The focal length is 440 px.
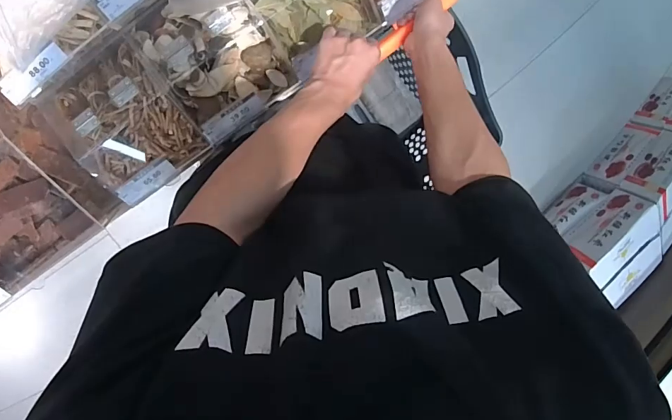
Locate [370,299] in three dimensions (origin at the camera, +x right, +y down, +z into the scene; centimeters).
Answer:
(2.4, 5.8, 28.2)

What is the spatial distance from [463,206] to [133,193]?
0.494 meters

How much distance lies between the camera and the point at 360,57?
525 millimetres

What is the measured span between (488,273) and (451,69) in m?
0.290

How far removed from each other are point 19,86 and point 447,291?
0.527 m

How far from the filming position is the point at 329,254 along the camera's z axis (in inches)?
13.06

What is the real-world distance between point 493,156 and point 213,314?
0.324 m

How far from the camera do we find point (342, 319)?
0.269m

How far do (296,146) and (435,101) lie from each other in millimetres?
183

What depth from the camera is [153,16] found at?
1.757ft

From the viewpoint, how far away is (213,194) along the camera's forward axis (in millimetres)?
356

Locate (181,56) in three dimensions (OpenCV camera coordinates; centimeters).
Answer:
(-21.1, -21.6, 55.5)

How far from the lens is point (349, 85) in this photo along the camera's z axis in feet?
1.729

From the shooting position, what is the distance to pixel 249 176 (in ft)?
1.216

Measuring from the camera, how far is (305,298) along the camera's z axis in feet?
0.903

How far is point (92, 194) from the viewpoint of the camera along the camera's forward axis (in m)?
0.662

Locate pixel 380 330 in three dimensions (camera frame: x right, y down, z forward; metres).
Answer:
(0.030, 0.074, 0.263)

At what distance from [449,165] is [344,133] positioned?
0.186 m
